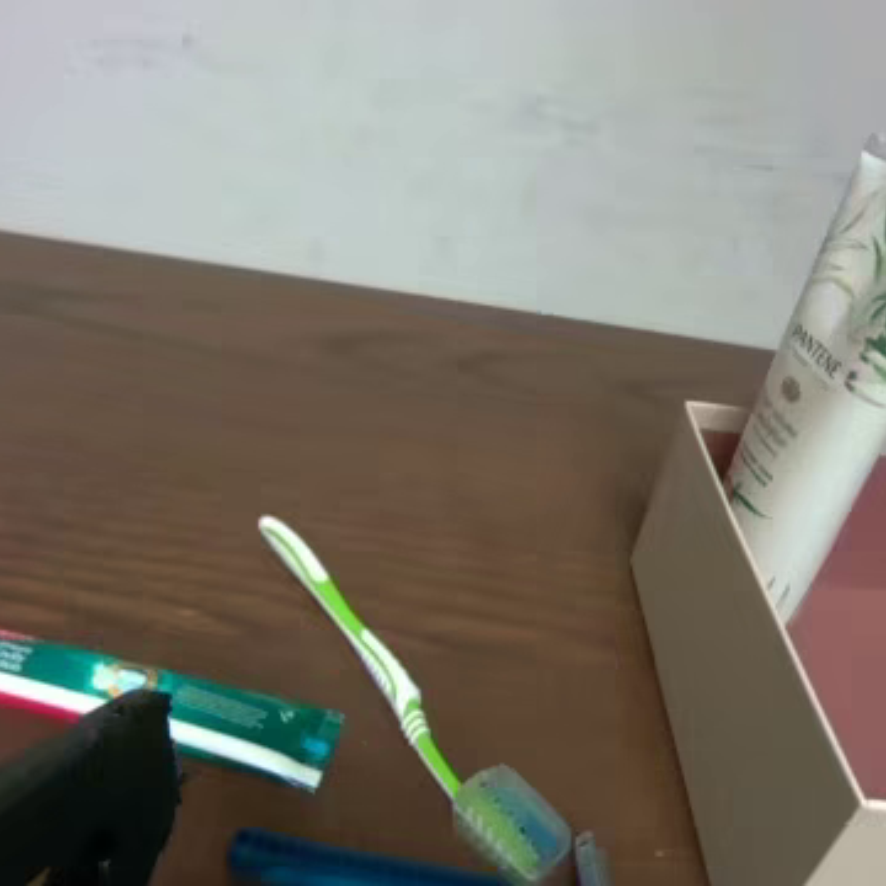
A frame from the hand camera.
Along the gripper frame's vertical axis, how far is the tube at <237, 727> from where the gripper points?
down by 12.4 centimeters
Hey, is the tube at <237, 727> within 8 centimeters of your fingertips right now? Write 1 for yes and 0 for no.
0
